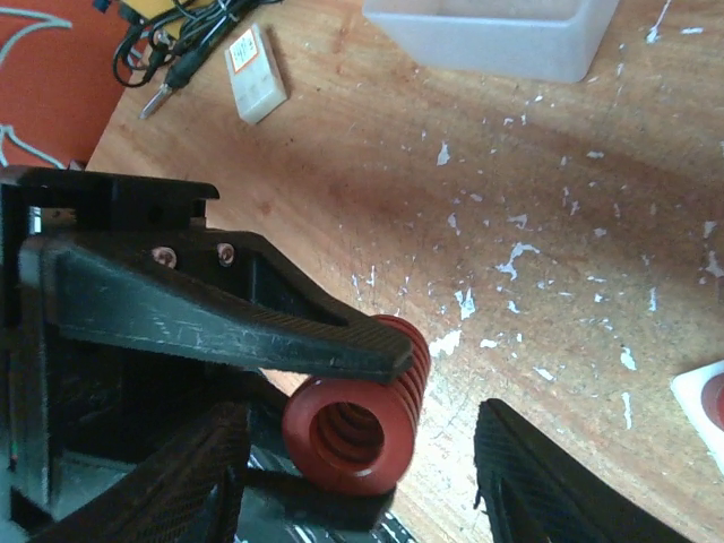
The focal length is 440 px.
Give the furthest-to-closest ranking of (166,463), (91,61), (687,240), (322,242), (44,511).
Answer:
1. (91,61)
2. (322,242)
3. (687,240)
4. (44,511)
5. (166,463)

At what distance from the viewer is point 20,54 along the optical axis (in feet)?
1.763

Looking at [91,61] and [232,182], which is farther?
[91,61]

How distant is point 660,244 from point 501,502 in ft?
0.733

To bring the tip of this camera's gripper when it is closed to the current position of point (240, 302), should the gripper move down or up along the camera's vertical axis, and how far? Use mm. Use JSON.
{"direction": "up", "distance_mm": 26}

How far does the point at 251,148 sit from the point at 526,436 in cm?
41.3

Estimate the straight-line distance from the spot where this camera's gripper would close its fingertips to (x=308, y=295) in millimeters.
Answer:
38

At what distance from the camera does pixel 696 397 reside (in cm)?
21.1

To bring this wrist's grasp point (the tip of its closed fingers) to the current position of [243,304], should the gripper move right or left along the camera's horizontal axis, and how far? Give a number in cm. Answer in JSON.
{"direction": "left", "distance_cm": 2.6}

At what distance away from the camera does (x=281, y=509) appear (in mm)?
97

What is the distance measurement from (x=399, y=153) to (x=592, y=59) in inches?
5.55

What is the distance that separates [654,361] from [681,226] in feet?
0.248

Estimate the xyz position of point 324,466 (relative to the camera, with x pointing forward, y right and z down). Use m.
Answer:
(0.097, -0.008, 0.044)

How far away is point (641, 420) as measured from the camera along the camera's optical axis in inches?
9.19

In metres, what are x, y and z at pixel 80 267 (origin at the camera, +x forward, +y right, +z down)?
(0.095, -0.060, 0.000)

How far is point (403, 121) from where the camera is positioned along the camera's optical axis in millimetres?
347

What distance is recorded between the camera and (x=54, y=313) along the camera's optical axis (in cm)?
9.8

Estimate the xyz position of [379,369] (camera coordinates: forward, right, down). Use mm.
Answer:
(90, 4, 20)

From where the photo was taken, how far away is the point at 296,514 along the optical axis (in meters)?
0.096

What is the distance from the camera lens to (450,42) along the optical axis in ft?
0.925

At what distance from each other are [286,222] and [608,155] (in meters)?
0.253

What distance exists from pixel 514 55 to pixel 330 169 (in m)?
0.167

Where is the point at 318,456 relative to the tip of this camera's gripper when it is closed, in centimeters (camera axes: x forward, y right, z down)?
(0.2, -1.0, 0.9)

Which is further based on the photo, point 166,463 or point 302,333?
point 302,333

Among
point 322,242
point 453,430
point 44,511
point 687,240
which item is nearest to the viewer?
point 44,511

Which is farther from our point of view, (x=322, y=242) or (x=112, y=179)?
(x=322, y=242)

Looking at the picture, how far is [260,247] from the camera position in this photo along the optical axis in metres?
0.137
